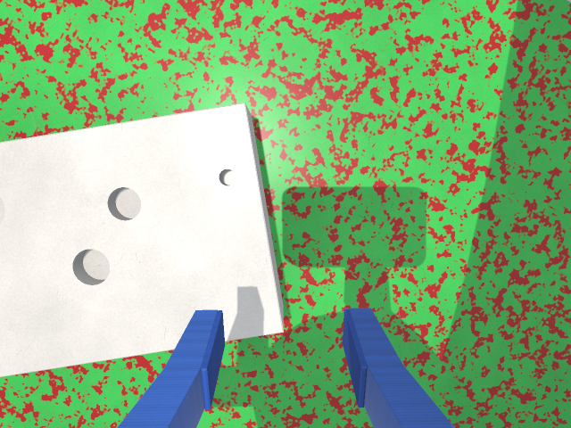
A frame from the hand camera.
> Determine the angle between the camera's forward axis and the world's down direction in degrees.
6°.
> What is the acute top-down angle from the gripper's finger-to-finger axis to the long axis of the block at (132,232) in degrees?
9°.
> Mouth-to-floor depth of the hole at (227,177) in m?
0.01 metres.
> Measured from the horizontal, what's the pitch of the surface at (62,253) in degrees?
0°.
